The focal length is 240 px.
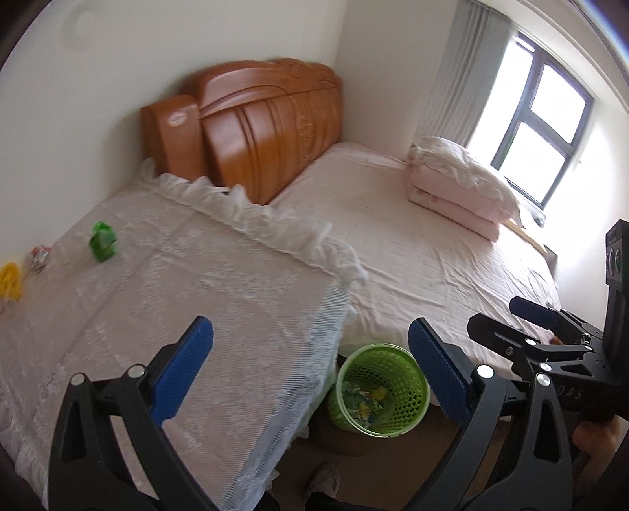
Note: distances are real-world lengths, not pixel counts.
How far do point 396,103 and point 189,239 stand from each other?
1.671 m

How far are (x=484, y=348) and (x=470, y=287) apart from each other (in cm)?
30.3

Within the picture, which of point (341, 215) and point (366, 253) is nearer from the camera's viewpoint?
point (366, 253)

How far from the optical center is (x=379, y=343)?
61.4cm

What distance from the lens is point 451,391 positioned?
0.229ft

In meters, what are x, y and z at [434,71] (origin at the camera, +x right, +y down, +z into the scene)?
(0.838, -1.246, 1.121)

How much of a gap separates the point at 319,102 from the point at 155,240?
1165 mm

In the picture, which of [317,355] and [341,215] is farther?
[341,215]

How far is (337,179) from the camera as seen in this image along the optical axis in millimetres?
1233

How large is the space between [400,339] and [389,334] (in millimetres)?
40

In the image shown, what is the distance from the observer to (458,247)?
1.044 m

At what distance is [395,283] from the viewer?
813 millimetres

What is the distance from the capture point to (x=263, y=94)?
0.720 meters

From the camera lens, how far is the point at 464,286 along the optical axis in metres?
0.866

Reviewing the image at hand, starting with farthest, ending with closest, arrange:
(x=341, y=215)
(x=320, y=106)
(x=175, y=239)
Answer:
1. (x=320, y=106)
2. (x=341, y=215)
3. (x=175, y=239)

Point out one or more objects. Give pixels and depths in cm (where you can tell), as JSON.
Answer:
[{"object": "pink sheet", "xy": [425, 252], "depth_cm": 96.7}, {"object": "lace-covered table", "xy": [165, 307]}, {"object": "green wrapper", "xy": [103, 241], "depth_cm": 30.0}, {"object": "crumpled silvery wrapper", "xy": [37, 258]}, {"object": "green mesh bin", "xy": [379, 389]}]

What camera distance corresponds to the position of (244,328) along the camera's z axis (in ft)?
0.982

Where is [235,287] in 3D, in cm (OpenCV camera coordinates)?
(-10.9, 4.5, 33.9)
